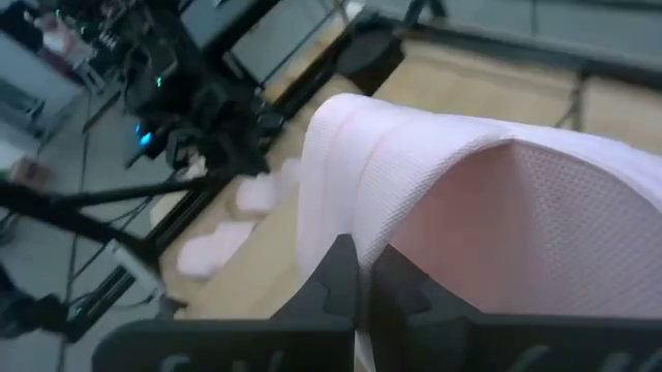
Quick one: depth of the spot at (591, 309)?
a: 175 mm
b: 103 mm
=> b
Find the depth of the spot at (359, 185).
a: 73 mm
b: 150 mm
c: 105 mm
d: 214 mm
=> c
Compare the depth of the spot at (199, 230) and the spot at (455, 265). Which is farther?
a: the spot at (455, 265)
b: the spot at (199, 230)
=> b
